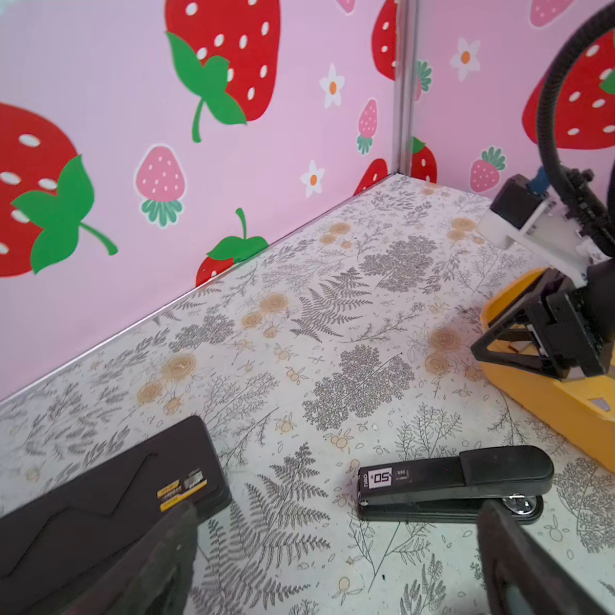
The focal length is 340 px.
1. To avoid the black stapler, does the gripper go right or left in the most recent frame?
Left.
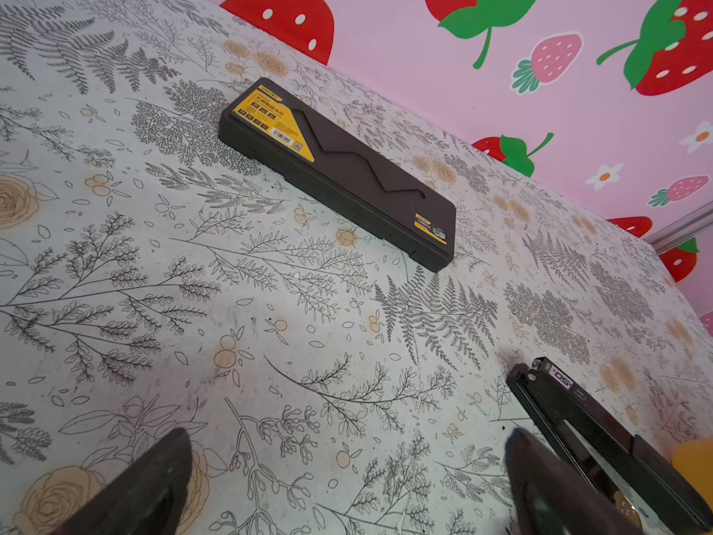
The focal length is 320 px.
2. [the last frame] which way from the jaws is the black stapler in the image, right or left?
Right.
